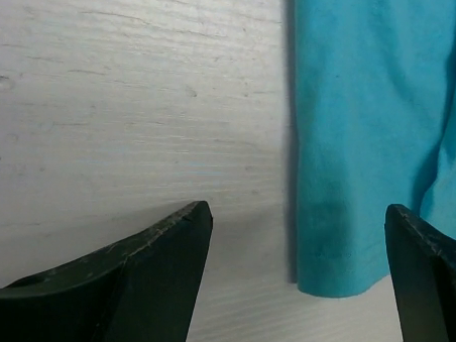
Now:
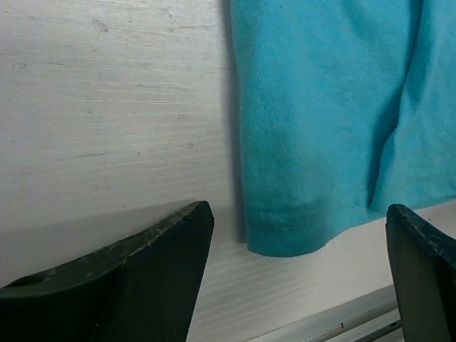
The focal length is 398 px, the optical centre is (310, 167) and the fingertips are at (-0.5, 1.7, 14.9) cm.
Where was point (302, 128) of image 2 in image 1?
[351, 180]
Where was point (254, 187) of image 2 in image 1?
[307, 232]
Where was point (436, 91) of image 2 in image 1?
out of view
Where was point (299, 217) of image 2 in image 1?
[347, 261]
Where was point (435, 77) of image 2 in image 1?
out of view
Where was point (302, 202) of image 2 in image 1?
[350, 247]
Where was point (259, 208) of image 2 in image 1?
[311, 251]
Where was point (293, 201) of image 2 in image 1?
[342, 246]
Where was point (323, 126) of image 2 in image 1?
[369, 178]
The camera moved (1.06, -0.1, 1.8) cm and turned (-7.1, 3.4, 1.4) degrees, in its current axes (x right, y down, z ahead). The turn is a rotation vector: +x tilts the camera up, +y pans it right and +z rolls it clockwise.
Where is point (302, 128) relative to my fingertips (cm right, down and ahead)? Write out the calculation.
In image 1: (351, 180)
Lens distortion: small
Corrected for the turn = (351, 180) rotated by (7.1, -3.4, -1.4) degrees = (327, 130)
Shift in x = 327 - 302 = 25 px
Pixels from centre = 327 - 310 = 17 px
Depth = (focal length · move right - pixels from centre · move ahead) / shift = (398 · 1.06 - 17 · 1.8) / 25 = (421.88 - 30.6) / 25 = 391.28 / 25 = 15.7 cm
Right of the camera = (x - centre x) · depth / focal length = (302 - 310) · 15.7 / 398 = -0.3 cm
Down from the camera = (y - centre y) · depth / focal length = (128 - 167) · 15.7 / 398 = -1.5 cm
From the fingertips = (right, down, depth) - fingertips = (-0.3, -1.5, 15.7) - (-0.5, 1.7, 14.9) = (0.2, -3.2, 0.8) cm
Would closing now pinch that exact spot? no
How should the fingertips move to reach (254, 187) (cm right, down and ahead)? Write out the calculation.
In image 1: (307, 232)
Lens distortion: small
Corrected for the turn = (307, 232) rotated by (7.1, -3.4, -1.4) degrees = (284, 183)
Shift in x = 284 - 254 = 30 px
Pixels from centre = 284 - 310 = -26 px
Depth = (focal length · move right - pixels from centre · move ahead) / shift = (398 · 1.06 - (-26) · 1.8) / 30 = (421.88 - (-46.8)) / 30 = 468.68 / 30 = 15.6 cm
Right of the camera = (x - centre x) · depth / focal length = (254 - 310) · 15.6 / 398 = -2.2 cm
Down from the camera = (y - centre y) · depth / focal length = (187 - 167) · 15.6 / 398 = 0.8 cm
From the fingertips = (right, down, depth) - fingertips = (-2.2, 0.8, 15.6) - (-0.5, 1.7, 14.9) = (-1.7, -0.9, 0.7) cm
Would closing now pinch that exact spot? maybe
